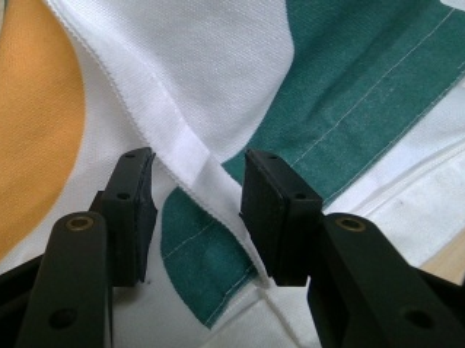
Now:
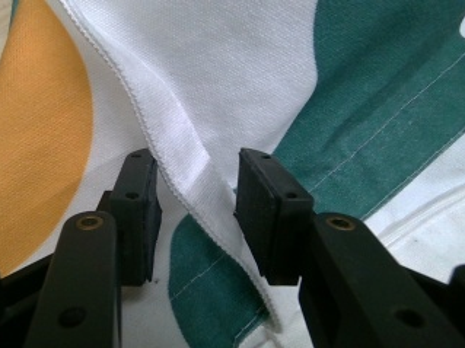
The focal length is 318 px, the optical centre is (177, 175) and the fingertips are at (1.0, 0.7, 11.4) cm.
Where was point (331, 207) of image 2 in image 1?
[318, 175]
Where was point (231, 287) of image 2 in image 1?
[221, 249]
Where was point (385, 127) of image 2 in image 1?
[368, 95]
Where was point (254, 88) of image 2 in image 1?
[235, 62]
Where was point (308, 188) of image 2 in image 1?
[294, 158]
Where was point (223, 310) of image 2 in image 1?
[214, 269]
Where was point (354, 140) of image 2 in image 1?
[338, 109]
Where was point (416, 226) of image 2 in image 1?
[401, 189]
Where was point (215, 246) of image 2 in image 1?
[205, 213]
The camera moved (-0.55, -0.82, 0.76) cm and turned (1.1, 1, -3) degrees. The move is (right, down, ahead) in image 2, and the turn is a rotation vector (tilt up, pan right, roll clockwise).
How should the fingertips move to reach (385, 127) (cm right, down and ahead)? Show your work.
Match in image 1: (368, 95)
Lens distortion: small
Without the rotation = (368, 95) rotated by (-1.1, -1, 3) degrees = (363, 112)
Disparity in x = 363 − 385 = -22 px
Pixels from centre = 363 − 177 = 186 px
Depth = (focal length × move right − pixels from centre × move ahead) / disparity = (318 × (-0.55) − 186 × 0.76) / (-22) = (-174.9 − 141.36) / (-22) = -316.26 / (-22) = 14.4 cm
Right of the camera = (x − centre x) × depth / focal length = (385 − 177) × 14.4 / 318 = 9.4 cm
Down from the camera = (y − centre y) × depth / focal length = (127 − 175) × 14.4 / 318 = -2.2 cm
Offset = (right, down, depth) − fingertips = (9.4, -2.2, 14.4) − (1.0, 0.7, 11.4) = (8.4, -2.9, 3.0) cm
Would the fingertips close on that exact spot? no
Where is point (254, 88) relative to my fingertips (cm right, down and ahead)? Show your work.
Match in image 1: (235, 62)
Lens distortion: small
Without the rotation = (235, 62) rotated by (-1.1, -1, 3) degrees = (235, 72)
Disparity in x = 235 − 254 = -19 px
Pixels from centre = 235 − 177 = 58 px
Depth = (focal length × move right − pixels from centre × move ahead) / disparity = (318 × (-0.55) − 58 × 0.76) / (-19) = (-174.9 − 44.08) / (-19) = -218.98 / (-19) = 11.5 cm
Right of the camera = (x − centre x) × depth / focal length = (254 − 177) × 11.5 / 318 = 2.8 cm
Down from the camera = (y − centre y) × depth / focal length = (88 − 175) × 11.5 / 318 = -3.1 cm
Offset = (right, down, depth) − fingertips = (2.8, -3.1, 11.5) − (1.0, 0.7, 11.4) = (1.8, -3.8, 0.1) cm
Would the fingertips close on that exact spot? no
